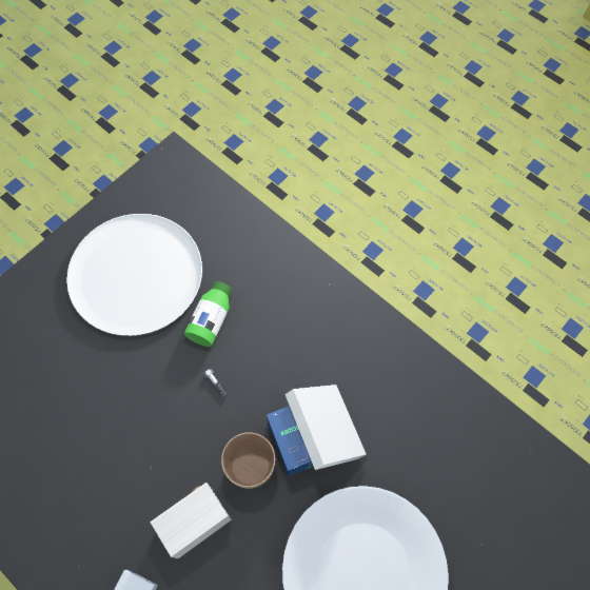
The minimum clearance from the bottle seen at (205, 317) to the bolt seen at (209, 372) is 35 mm.
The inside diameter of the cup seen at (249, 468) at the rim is 70 mm.
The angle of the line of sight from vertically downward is 23°.
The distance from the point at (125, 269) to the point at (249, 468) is 379 mm.
